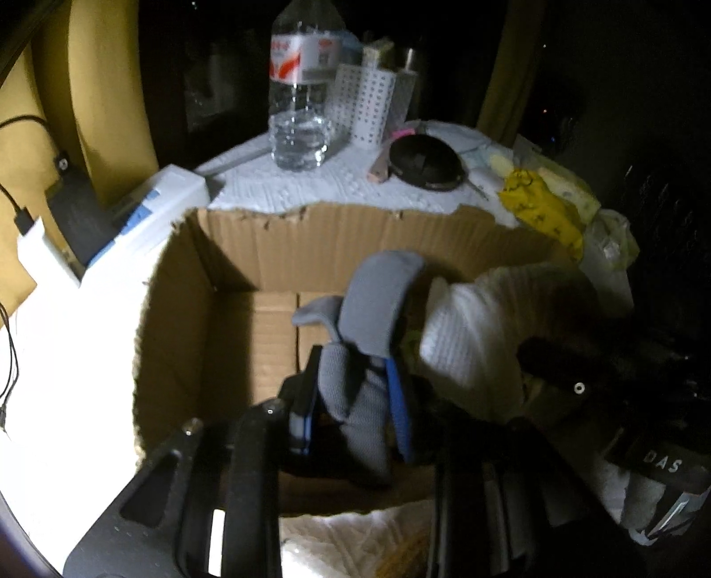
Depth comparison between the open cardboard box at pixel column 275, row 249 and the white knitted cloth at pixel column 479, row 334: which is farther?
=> the open cardboard box
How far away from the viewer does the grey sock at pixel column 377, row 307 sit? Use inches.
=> 4.1in
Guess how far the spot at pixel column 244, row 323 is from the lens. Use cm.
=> 15.8cm
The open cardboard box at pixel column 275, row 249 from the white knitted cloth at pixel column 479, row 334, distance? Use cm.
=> 12.2cm
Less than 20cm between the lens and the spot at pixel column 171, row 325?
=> yes
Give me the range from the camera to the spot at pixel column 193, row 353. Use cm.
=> 12.6cm
